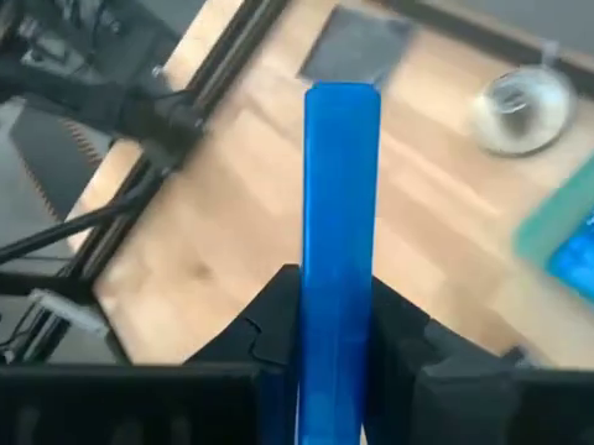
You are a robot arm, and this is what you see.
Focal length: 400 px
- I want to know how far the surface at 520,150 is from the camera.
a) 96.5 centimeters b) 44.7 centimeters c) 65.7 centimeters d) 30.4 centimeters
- b
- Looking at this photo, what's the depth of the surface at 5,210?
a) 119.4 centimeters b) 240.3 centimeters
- b
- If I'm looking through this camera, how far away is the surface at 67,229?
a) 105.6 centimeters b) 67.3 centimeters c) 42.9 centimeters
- b
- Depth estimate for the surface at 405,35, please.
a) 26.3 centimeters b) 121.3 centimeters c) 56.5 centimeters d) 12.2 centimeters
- c
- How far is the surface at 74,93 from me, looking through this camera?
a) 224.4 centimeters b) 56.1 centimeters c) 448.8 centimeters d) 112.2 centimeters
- b
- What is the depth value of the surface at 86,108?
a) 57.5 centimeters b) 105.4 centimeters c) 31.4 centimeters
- a
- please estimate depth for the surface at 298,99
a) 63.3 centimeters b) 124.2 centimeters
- a
